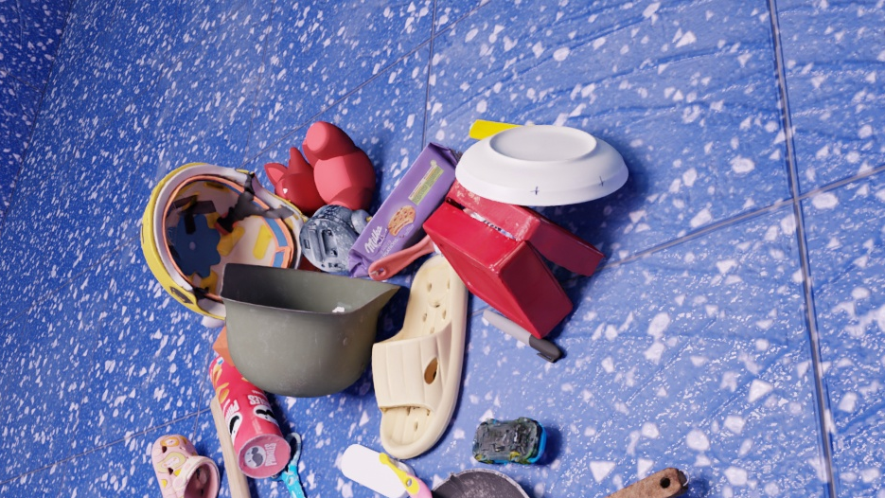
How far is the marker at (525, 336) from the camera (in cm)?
95.8
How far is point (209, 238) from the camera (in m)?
1.149
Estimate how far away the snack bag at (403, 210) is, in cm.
111.4
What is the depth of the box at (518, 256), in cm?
93.6
